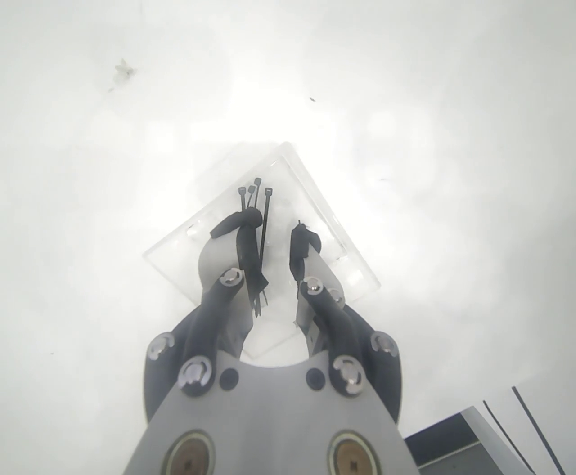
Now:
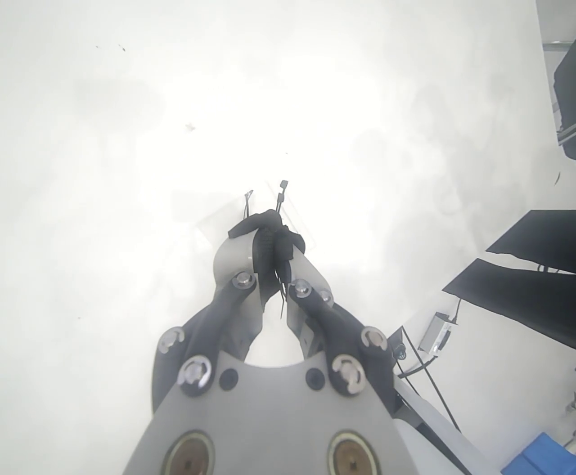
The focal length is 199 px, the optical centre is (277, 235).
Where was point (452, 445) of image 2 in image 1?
out of view
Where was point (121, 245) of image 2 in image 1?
[72, 272]
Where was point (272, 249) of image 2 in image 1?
moved
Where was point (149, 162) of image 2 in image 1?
[76, 145]
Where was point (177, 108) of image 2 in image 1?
[97, 33]
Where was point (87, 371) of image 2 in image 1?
[77, 406]
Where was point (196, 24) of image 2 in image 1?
out of view
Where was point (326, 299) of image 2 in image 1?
moved
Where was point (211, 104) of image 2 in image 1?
[155, 13]
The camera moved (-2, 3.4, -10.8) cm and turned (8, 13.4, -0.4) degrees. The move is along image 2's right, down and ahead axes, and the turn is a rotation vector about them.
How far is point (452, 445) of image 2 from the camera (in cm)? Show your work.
Same point in image 1: out of view, so can't triangulate
Estimated depth ~ 31.0 cm
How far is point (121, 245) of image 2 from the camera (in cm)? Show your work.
Same point in image 1: (72, 272)
Lens distortion: small
Corrected for the turn = (72, 272) rotated by (-8, -13.4, 0.4) degrees = (-73, 320)
Disparity in x = -73 - 121 = -194 px
Pixels from centre = -73 - 277 = -350 px
Depth = (focal length * move right - pixels from centre * move ahead) / disparity = (199 * (-2) - (-350) * (-10.8)) / (-194) = (-398 - 3780) / (-194) = -4178 / (-194) = 21.5 cm
